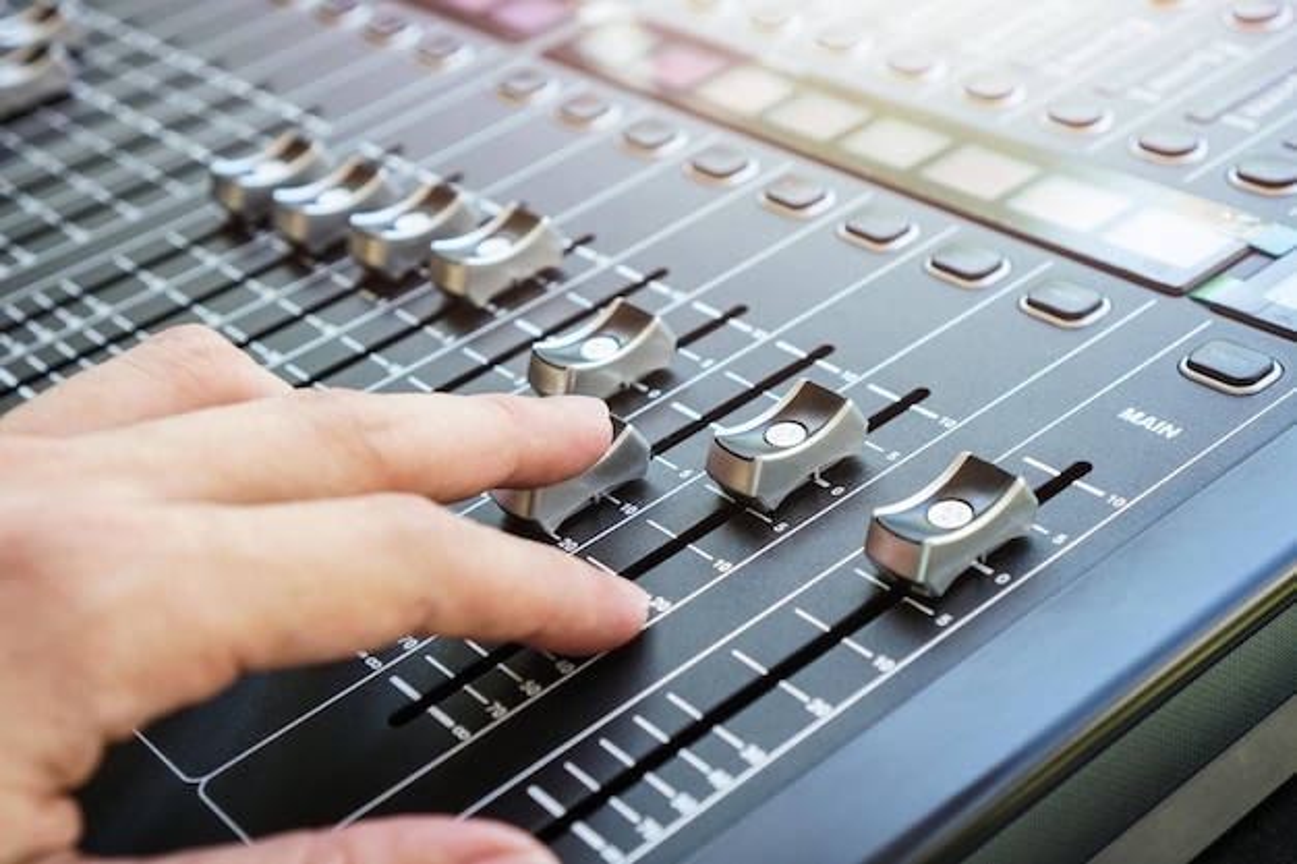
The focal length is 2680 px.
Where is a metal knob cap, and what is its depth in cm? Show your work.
Pixel: (949, 525)
Edges: (875, 562), (1026, 483)
Span in the image = sqrt((1026 - 875)^2 + (562 - 483)^2) = 170 px
Real span ≈ 2.1 cm
Distance from the camera = focal length * real span / span in the image = 2680 * 2.1 / 170 = 33.1 cm
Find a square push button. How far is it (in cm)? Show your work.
Pixel: (1231, 367)
Edges: (1182, 361), (1281, 373)
Span in the image = sqrt((1281 - 1182)^2 + (373 - 361)^2) = 100 px
Real span ≈ 1.3 cm
Distance from the camera = focal length * real span / span in the image = 2680 * 1.3 / 100 = 34.8 cm
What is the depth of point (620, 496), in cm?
34.9
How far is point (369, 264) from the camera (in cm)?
41.1
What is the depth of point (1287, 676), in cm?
34.5
